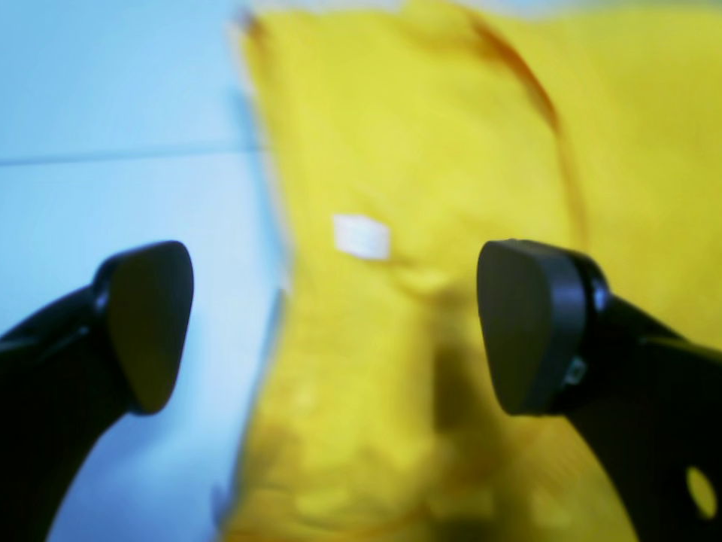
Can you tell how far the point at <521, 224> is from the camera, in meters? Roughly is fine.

0.16m.

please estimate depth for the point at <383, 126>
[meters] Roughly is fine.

0.16m.

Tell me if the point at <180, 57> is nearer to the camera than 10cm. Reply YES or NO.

NO.

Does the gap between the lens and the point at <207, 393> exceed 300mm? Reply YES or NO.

NO.

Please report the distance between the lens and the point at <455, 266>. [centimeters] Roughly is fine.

15cm.

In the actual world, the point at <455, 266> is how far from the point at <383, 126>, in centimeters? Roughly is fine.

6cm.

